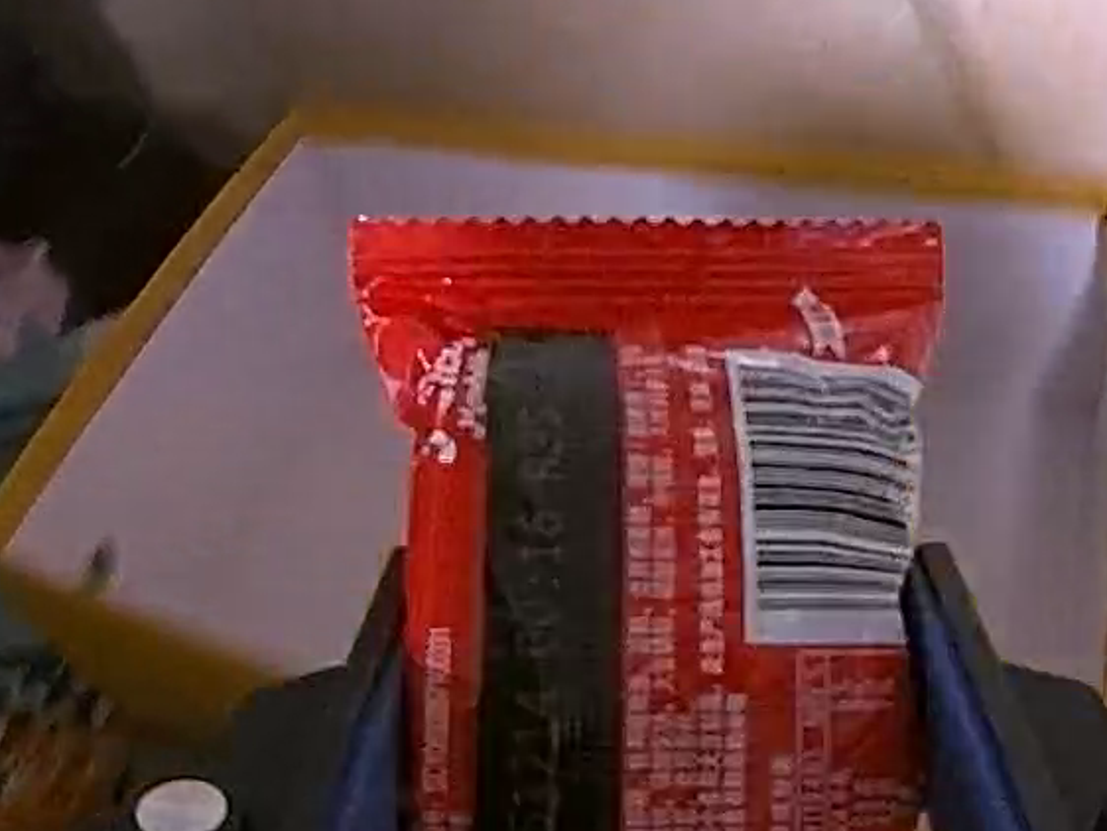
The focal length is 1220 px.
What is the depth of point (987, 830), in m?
0.08
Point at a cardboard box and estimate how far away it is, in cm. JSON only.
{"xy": [205, 511], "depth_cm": 43.0}
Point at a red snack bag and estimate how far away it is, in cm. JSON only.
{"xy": [666, 465], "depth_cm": 10.9}
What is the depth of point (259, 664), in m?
0.28
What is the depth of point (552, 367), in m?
0.11
